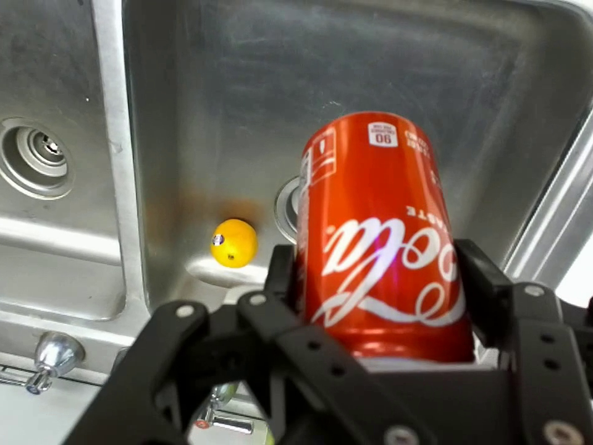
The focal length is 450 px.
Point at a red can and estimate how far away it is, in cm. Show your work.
Position in the image: (380, 235)
Endpoints: (297, 237), (451, 237)
Size in pixels = 451 − 297 = 154 px
Actual size ≈ 5.1 cm
Depth = focal length × actual size / size in pixels = 450 × 5.1 / 154 = 14.9 cm
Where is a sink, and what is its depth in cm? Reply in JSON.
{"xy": [117, 161], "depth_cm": 41.5}
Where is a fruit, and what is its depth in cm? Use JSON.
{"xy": [236, 243], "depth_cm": 55.0}
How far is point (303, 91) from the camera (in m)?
0.48
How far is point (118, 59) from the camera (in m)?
0.36
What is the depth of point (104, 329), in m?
0.56
